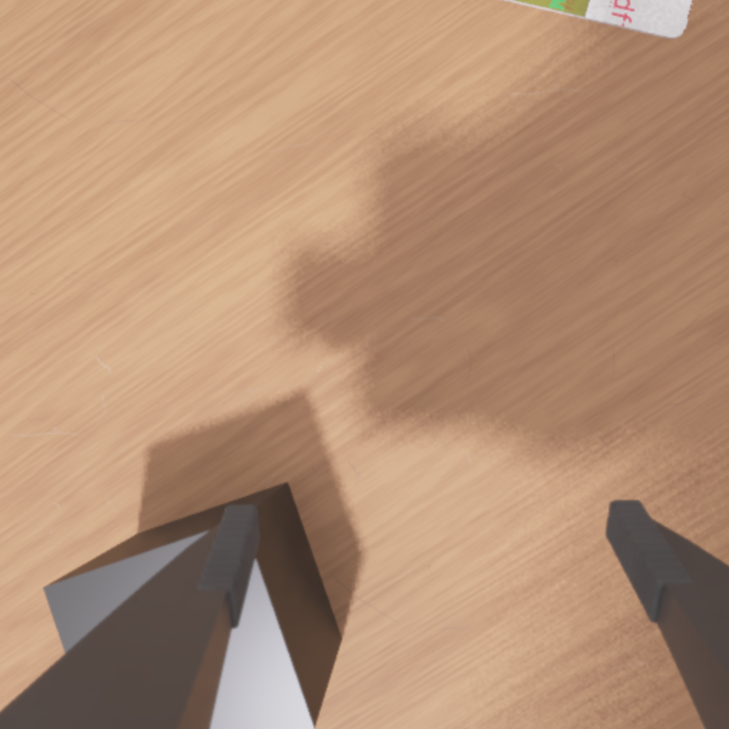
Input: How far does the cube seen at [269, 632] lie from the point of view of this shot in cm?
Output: 13.5
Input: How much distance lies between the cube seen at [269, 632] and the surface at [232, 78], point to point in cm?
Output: 14.3
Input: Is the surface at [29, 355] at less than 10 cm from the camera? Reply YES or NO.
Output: NO
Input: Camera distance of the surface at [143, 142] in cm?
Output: 18.5
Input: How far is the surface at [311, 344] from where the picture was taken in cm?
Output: 18.1
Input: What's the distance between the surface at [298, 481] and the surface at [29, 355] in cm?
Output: 8.4
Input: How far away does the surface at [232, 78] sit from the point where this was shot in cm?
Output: 18.3
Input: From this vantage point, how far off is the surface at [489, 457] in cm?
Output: 17.6
